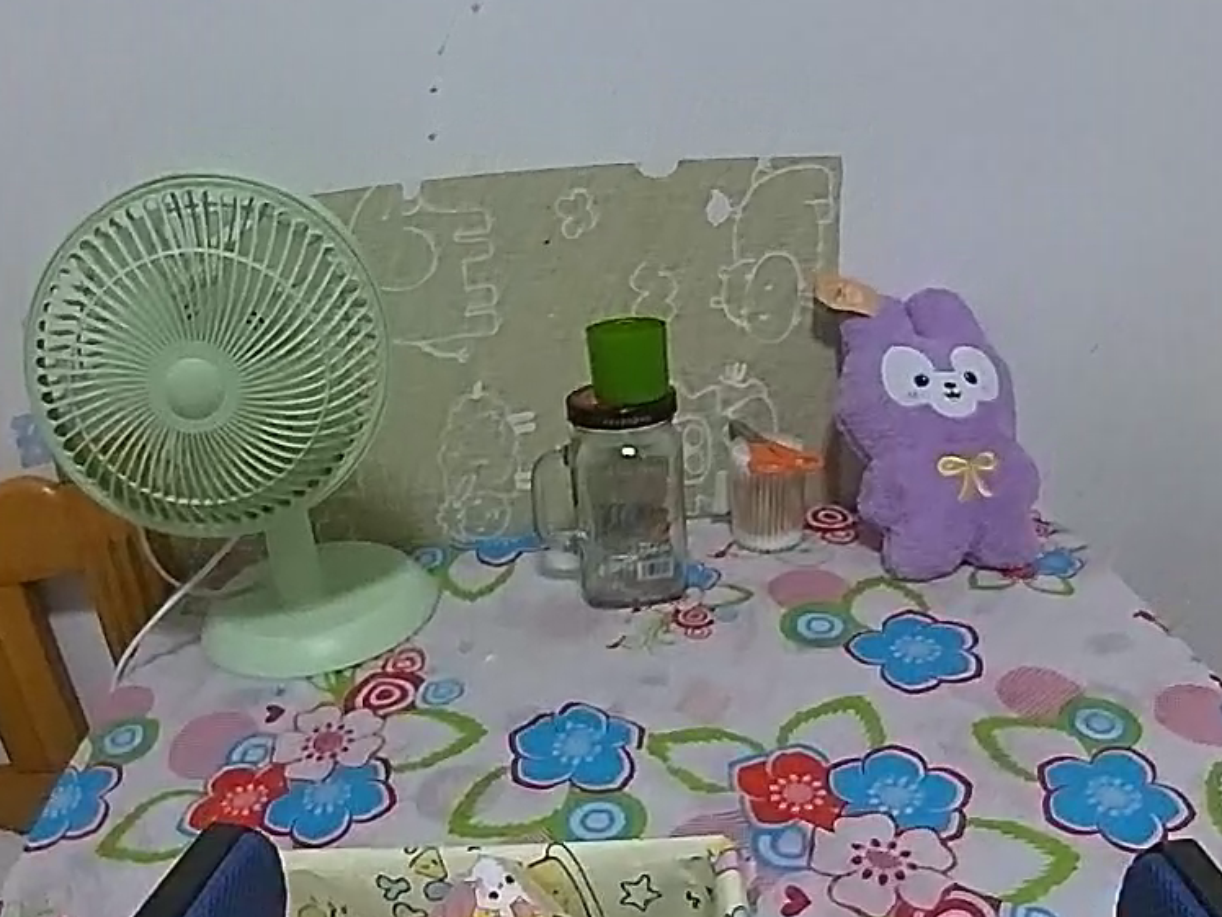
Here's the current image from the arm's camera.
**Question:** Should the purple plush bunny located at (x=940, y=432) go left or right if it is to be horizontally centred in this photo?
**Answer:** left

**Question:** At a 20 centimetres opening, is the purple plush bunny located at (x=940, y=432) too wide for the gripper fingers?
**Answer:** no

